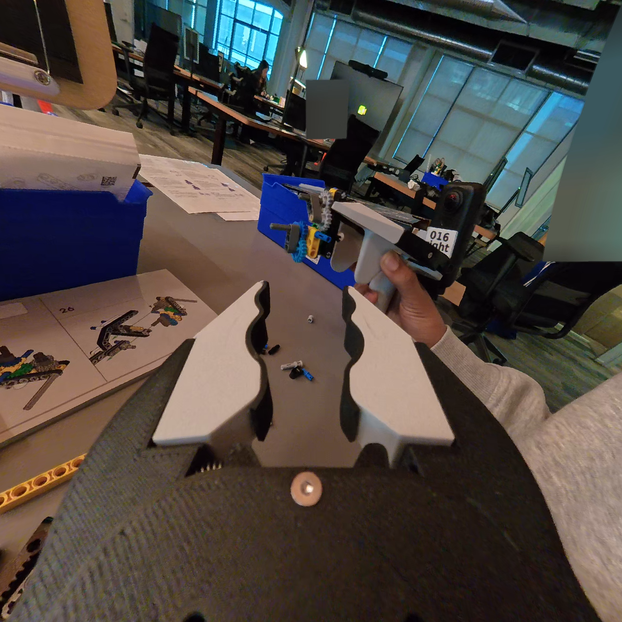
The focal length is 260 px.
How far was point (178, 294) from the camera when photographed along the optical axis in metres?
0.30

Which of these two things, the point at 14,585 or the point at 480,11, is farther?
the point at 480,11

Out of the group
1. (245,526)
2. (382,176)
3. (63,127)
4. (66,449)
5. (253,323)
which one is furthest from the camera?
(382,176)

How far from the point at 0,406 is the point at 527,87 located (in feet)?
25.26

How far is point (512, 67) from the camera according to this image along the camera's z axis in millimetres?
4377

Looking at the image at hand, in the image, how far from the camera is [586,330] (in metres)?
3.34

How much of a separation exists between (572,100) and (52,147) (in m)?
7.60

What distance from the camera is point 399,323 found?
0.28m

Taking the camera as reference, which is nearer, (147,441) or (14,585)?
(147,441)

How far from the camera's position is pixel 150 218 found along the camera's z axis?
40.7 cm

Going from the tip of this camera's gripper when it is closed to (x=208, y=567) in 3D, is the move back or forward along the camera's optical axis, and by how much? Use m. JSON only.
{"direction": "back", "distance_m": 0.112}

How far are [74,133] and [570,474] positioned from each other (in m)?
0.44

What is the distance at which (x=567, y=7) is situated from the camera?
315.2 cm

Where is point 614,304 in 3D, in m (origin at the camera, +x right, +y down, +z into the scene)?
(3.639, -0.080, 3.127)

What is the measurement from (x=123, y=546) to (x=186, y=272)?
1.103ft

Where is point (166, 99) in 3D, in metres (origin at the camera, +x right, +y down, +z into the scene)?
(-1.830, -2.664, 3.294)

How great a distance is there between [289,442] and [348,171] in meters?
2.67

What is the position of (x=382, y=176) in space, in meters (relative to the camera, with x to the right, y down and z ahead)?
(0.423, -0.795, 1.538)

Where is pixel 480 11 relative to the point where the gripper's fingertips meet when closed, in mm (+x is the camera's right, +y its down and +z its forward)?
(2320, -4090, 3424)

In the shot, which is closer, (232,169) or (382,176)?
(382,176)

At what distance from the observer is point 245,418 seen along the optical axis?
2.66 inches

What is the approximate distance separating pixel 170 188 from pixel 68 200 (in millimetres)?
362

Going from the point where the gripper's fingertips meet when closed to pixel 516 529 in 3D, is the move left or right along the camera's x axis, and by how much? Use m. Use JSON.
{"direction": "right", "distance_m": 0.038}

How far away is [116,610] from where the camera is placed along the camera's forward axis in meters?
0.04

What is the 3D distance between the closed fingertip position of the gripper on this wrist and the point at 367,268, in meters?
0.10

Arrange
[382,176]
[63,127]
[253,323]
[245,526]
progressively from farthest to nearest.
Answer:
1. [382,176]
2. [63,127]
3. [253,323]
4. [245,526]

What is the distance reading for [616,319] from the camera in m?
3.17
